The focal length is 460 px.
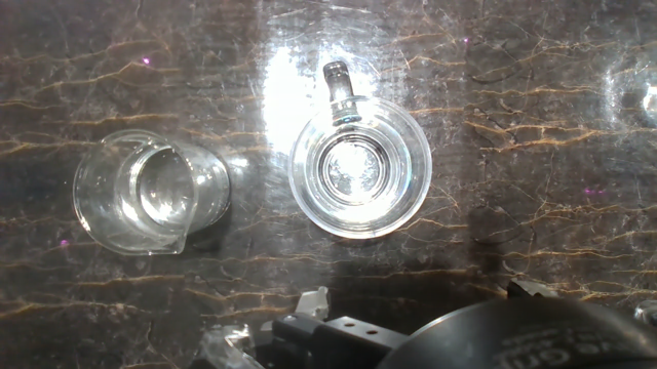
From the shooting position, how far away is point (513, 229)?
42.4 cm

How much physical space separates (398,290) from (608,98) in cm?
25.7

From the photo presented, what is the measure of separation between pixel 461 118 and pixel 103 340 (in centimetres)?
38.6

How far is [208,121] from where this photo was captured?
1.390 feet

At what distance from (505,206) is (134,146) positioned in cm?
32.6

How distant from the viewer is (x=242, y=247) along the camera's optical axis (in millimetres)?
426

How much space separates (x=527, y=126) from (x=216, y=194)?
281 mm

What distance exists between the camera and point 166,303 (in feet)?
1.41

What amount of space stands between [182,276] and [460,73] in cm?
31.4

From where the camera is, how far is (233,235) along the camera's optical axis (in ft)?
1.40

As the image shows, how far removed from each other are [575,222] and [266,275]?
285 mm

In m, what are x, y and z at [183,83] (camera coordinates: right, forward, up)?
(-0.138, 0.423, 0.095)

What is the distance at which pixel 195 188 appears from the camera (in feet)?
1.08

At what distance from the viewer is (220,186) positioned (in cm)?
39.3

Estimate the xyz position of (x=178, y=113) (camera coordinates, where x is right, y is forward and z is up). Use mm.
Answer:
(-143, 423, 68)

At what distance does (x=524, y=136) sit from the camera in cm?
42.2

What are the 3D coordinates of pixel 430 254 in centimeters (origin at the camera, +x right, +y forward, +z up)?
(8.7, 42.6, -6.2)

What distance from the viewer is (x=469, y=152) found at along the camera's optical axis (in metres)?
0.42
